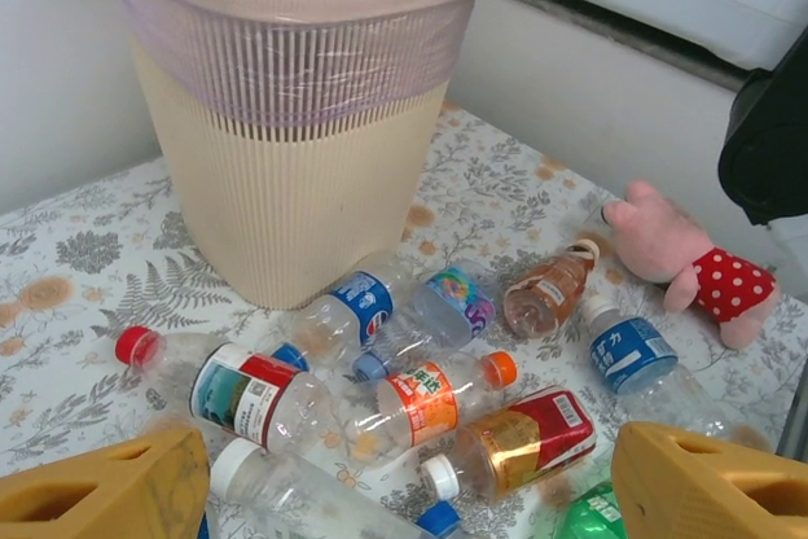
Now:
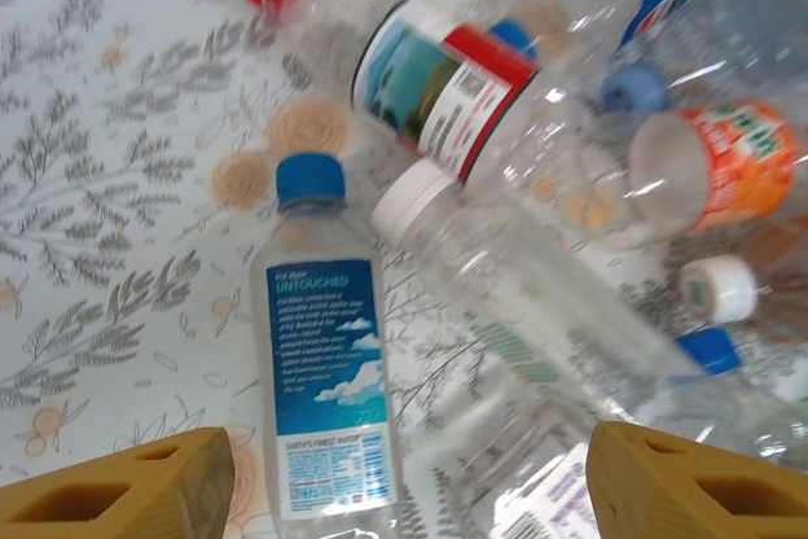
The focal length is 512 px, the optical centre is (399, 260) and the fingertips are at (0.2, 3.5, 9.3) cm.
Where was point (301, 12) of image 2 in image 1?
[156, 363]
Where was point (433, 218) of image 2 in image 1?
[247, 474]
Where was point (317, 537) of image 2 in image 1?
out of view
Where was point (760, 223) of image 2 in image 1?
[457, 429]
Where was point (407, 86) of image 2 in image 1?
[221, 397]
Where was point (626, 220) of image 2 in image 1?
[387, 446]
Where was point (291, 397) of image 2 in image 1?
out of view
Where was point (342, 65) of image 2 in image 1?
[183, 391]
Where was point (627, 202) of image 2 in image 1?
[382, 434]
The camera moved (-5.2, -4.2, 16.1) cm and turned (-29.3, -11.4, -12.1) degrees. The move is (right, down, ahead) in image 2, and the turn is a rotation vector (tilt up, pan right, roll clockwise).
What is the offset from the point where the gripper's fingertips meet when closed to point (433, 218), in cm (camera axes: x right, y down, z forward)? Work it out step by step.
Match in image 1: (247, 474)
Lens distortion: small
Corrected for the turn = (247, 474) rotated by (29.3, 11.4, 12.1) degrees = (349, 177)
Parallax in x = 349 - 433 = -84 px
Pixels from centre = 349 - 399 = -50 px
Depth = (focal length * move right - pixels from centre * move ahead) / parallax = (512 * (-5.2) - (-50) * 16.1) / (-84) = (-2662.4 - (-805)) / (-84) = -1857.4 / (-84) = 22.1 cm
Right of the camera = (x - centre x) * depth / focal length = (433 - 399) * 22.1 / 512 = 1.5 cm
Down from the camera = (y - centre y) * depth / focal length = (218 - 260) * 22.1 / 512 = -1.8 cm
From the fingertips = (right, down, depth) - fingertips = (1.5, -1.8, 22.1) - (0.2, 3.5, 9.3) = (1.3, -5.3, 12.8) cm
Would the fingertips close on that exact spot? no
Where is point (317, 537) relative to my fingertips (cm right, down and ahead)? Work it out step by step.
Match in image 1: out of view, so can't triangulate
Estimated depth ~ 17.3 cm
Right of the camera = (x - centre x) * depth / focal length = (317 - 399) * 17.3 / 512 = -2.8 cm
Down from the camera = (y - centre y) * depth / focal length = (537 - 260) * 17.3 / 512 = 9.4 cm
From the fingertips = (right, down, depth) - fingertips = (-2.8, 9.4, 17.3) - (0.2, 3.5, 9.3) = (-3.0, 5.9, 8.0) cm
Would the fingertips close on that exact spot? no
